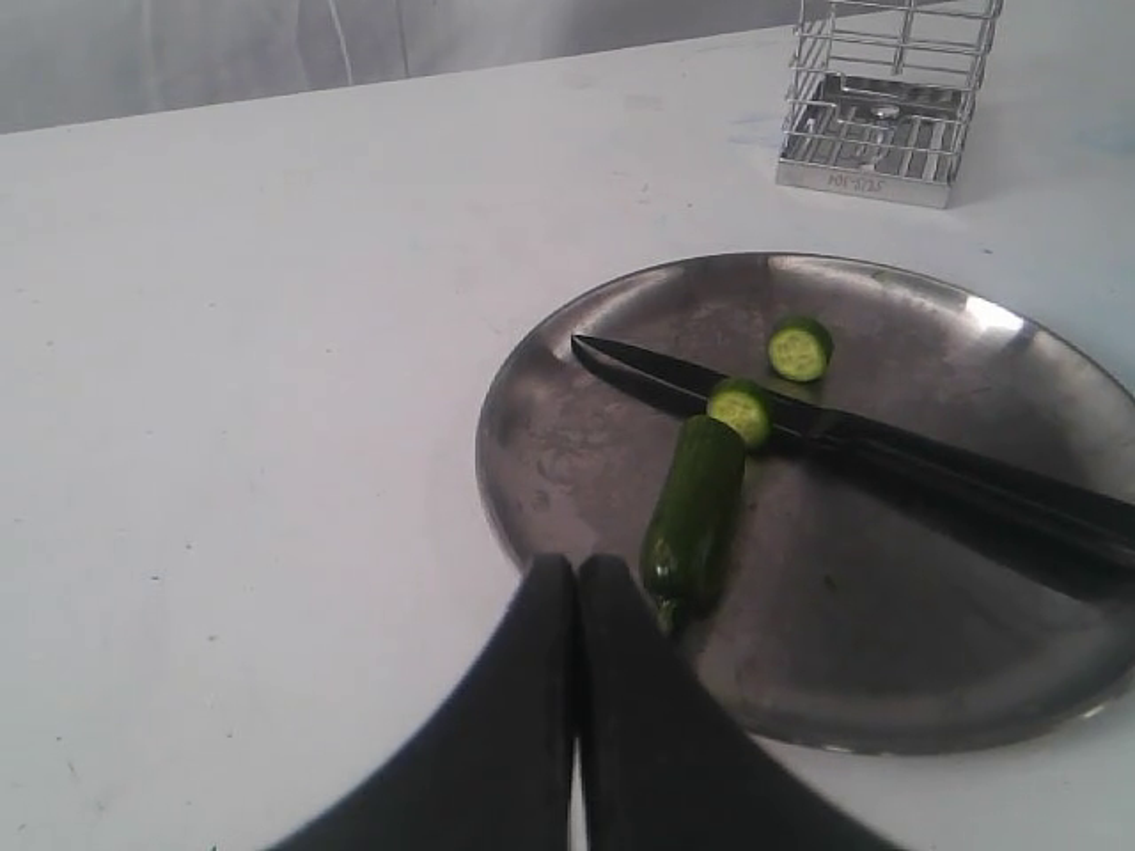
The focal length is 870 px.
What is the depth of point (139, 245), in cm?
49.3
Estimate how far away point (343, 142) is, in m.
0.605
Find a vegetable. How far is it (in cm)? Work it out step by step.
Pixel: (696, 509)
Edge pixels: (654, 517), (730, 532)
Apparent size = √((730 − 654)² + (532 − 517)²) = 77 px
Real size ≈ 2.7 cm
Distance = focal length × real size / apparent size = 870 × 2.7 / 77 = 30.5 cm
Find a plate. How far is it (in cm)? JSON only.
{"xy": [869, 630], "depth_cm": 27.8}
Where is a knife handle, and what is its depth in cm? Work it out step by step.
Pixel: (1089, 522)
Edge pixels: (971, 508), (990, 460)
Apparent size = √((990 − 971)² + (508 − 460)²) = 52 px
Real size ≈ 1.9 cm
Distance = focal length × real size / apparent size = 870 × 1.9 / 52 = 31.8 cm
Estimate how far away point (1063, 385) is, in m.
0.356
